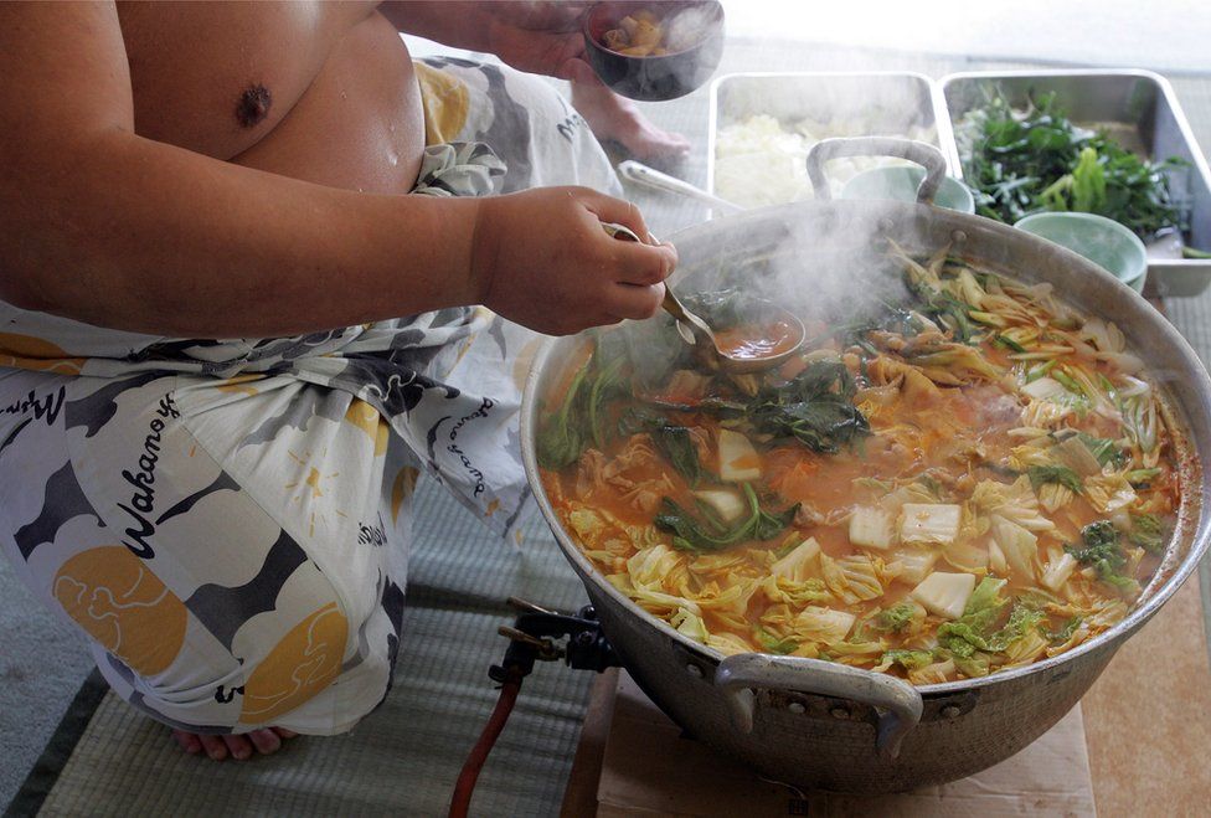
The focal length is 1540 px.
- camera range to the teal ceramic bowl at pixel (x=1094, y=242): 1.61 m.
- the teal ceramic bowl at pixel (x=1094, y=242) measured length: 0.14 m.
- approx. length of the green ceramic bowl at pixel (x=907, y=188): 0.14 m.
